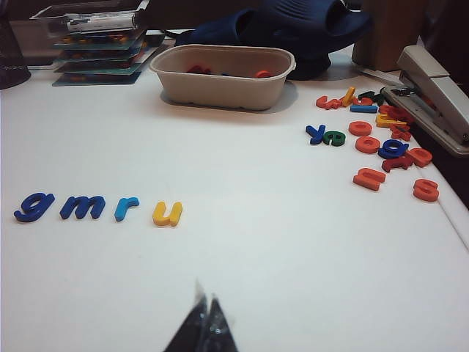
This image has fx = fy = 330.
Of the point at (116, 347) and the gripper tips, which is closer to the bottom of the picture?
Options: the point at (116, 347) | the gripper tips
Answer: the point at (116, 347)
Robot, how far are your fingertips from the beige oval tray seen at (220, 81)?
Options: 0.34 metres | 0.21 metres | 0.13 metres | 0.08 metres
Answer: 0.34 metres
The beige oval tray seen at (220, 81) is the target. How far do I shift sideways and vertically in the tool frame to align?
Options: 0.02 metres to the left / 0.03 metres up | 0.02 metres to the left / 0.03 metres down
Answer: 0.02 metres to the left / 0.03 metres down
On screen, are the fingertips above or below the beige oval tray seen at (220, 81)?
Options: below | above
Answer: below
